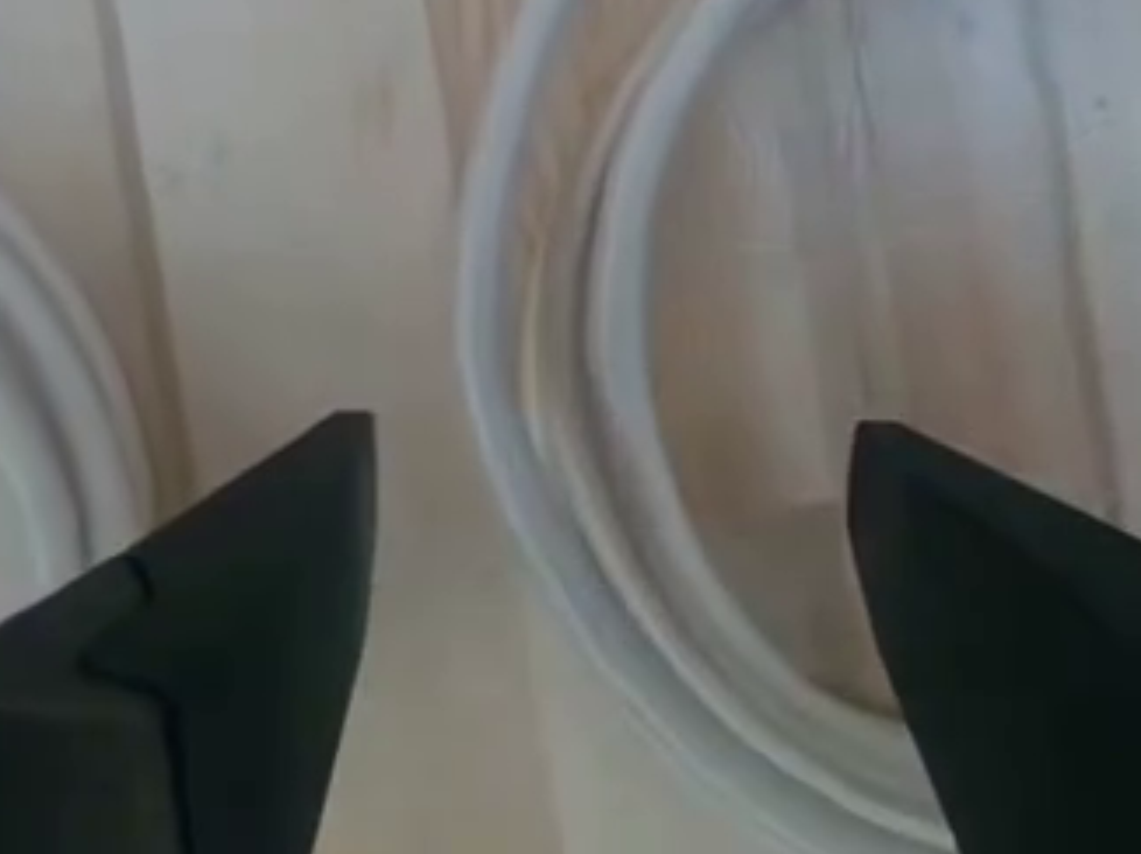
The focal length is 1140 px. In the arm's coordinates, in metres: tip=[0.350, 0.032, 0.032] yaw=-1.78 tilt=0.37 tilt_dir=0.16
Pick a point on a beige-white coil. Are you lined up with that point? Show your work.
Beige-white coil: at (1034, 232)
Going straight down, the gripper lands at: (634, 411)
Offset right in the picture ≈ 0.050 m
Offset up in the picture ≈ 0.023 m
Picture right, in the arm's axes = (cos(yaw), sin(yaw)) = (cos(-1.78), sin(-1.78)) = (-0.208, -0.978)
Picture up, in the arm's axes = (-sin(yaw), cos(yaw)) = (0.978, -0.208)
Move = offset right × picture right + offset up × picture up = 0.050 × (-0.208, -0.978) + 0.023 × (0.978, -0.208) = (0.012, -0.054) m
Goal = tip + move = (0.350, 0.032) + (0.012, -0.054) = (0.362, -0.022) m
Distance to move = √(0.012² + (-0.054)²) = 0.055 m
Lined up (within 0.02 m)? 0.055 ≥ 0.02, so no
